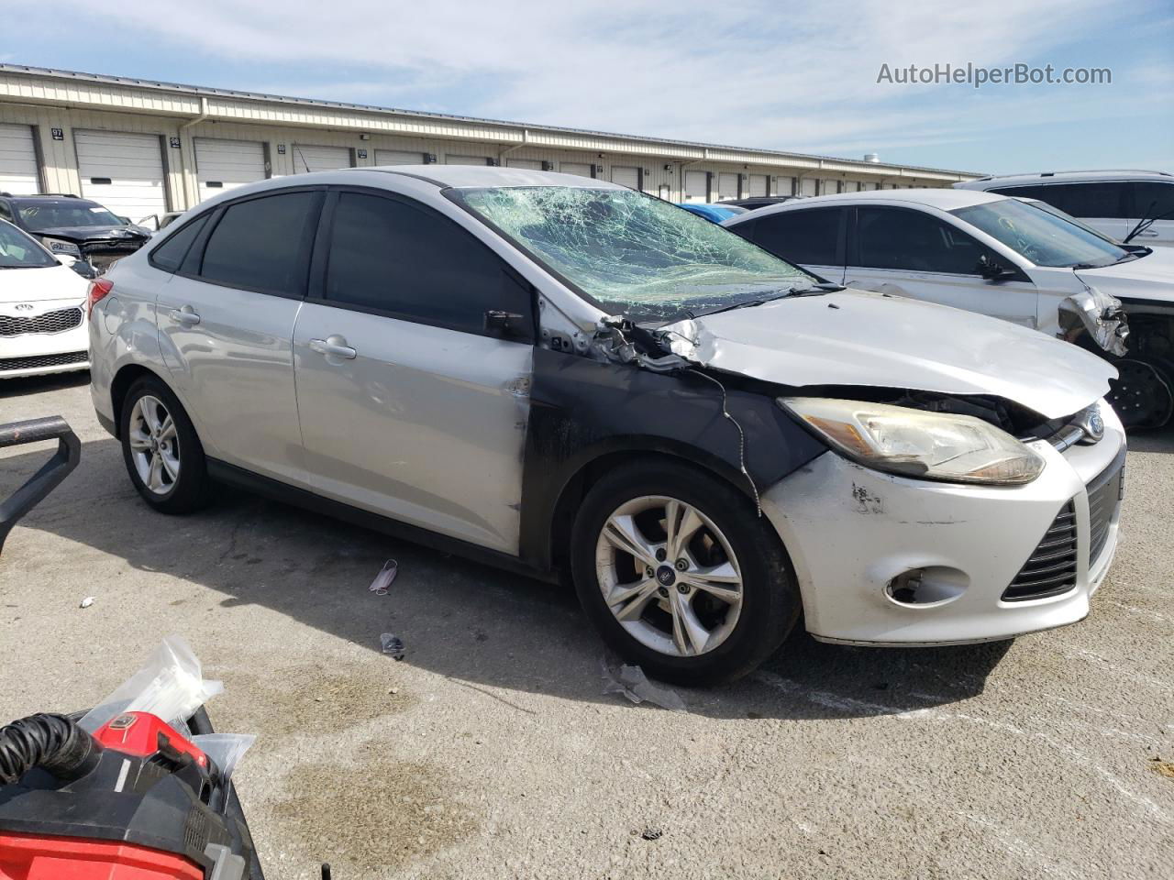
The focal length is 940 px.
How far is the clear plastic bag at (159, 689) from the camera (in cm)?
189.0
